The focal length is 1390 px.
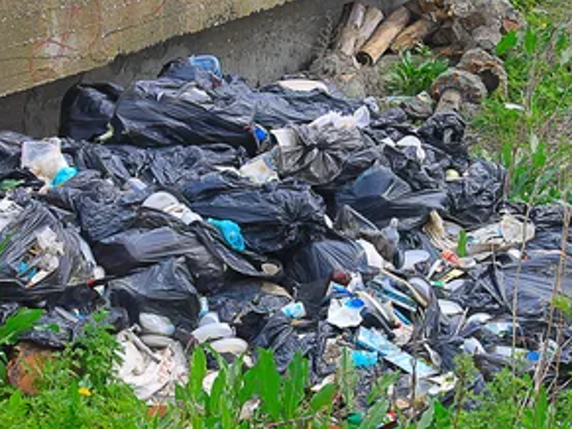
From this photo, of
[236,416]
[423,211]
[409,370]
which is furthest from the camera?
[423,211]

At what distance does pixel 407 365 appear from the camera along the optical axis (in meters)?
4.93

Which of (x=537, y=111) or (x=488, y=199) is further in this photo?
(x=537, y=111)

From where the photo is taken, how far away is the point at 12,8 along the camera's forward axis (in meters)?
5.59

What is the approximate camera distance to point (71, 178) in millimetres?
5609

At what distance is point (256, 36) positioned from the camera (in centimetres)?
774

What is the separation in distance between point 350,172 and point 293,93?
95cm

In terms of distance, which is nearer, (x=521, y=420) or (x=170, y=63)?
(x=521, y=420)

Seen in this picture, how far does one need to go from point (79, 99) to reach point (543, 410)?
2951mm

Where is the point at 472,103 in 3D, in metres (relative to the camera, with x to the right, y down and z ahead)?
(1.05, -0.62, 7.80)

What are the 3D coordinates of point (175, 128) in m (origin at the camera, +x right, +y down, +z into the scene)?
(-0.48, -0.37, 6.11)

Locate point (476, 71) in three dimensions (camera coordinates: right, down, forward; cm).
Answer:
(111, -83, 807)

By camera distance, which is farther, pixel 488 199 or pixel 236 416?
pixel 488 199

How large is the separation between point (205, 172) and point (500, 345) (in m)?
1.45

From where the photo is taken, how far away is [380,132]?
259 inches

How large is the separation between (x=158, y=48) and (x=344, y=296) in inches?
89.4

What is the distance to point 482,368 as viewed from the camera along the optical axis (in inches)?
196

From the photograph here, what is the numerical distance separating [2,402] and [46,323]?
633mm

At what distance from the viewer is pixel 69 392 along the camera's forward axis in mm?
4217

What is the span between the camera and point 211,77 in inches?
260

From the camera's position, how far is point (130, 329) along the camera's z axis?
5.00 meters

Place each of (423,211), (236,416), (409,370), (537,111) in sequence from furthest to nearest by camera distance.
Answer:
(537,111) > (423,211) > (409,370) > (236,416)

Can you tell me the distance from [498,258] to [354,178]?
28.1 inches
